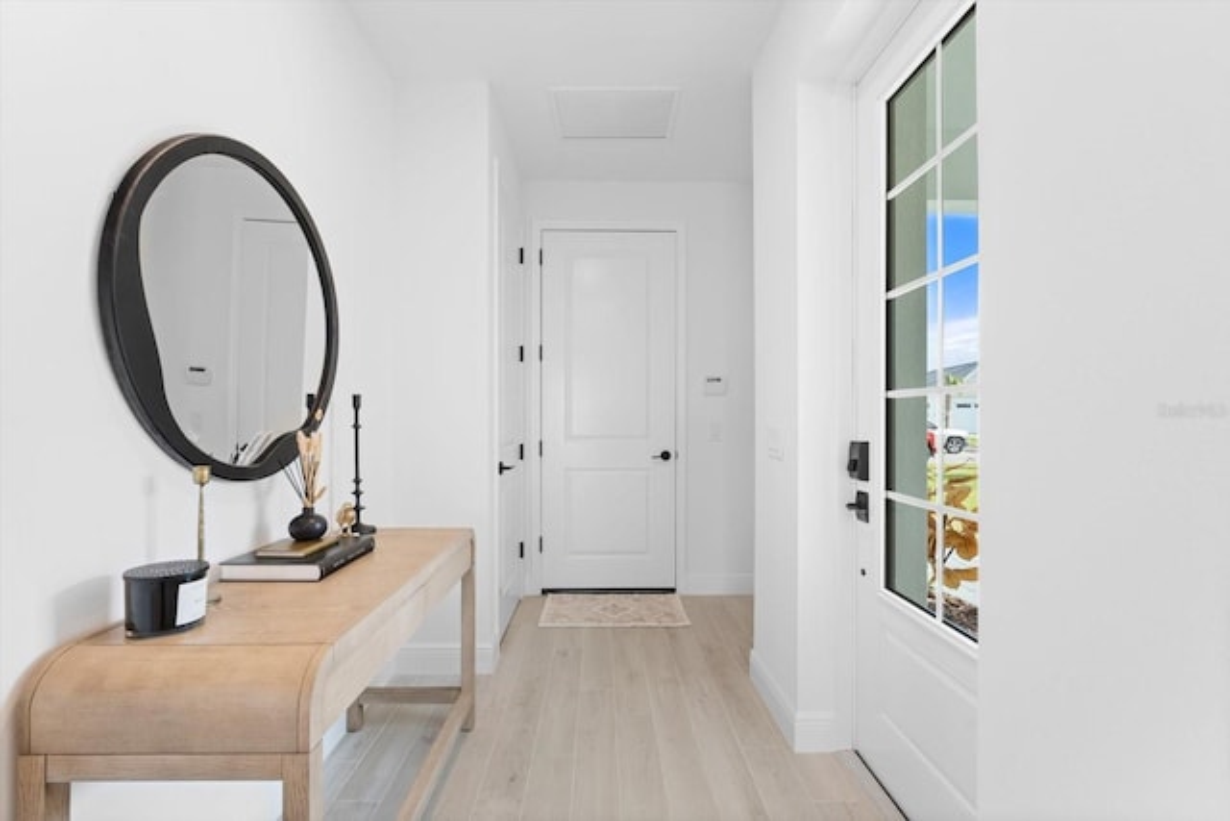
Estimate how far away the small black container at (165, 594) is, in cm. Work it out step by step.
Opposite edges: (123, 598), (208, 598)
True size ≈ 14.9 cm
Size in pixels = 208 - 123 = 85 px
Focal length ≈ 690 px
Depth = focal length · true size / size in pixels = 690 · 14.9 / 85 = 121.0 cm
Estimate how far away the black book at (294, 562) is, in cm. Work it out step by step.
Opposite edges: (217, 568), (373, 550)
True size ≈ 37.9 cm
Size in pixels = √((373 - 217)² + (568 - 550)²) = 157 px
Depth = focal length · true size / size in pixels = 690 · 37.9 / 157 = 166.6 cm
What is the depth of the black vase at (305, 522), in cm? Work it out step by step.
Opposite edges: (287, 526), (328, 526)
True size ≈ 11.2 cm
Size in pixels = 328 - 287 = 41 px
Depth = focal length · true size / size in pixels = 690 · 11.2 / 41 = 188.5 cm
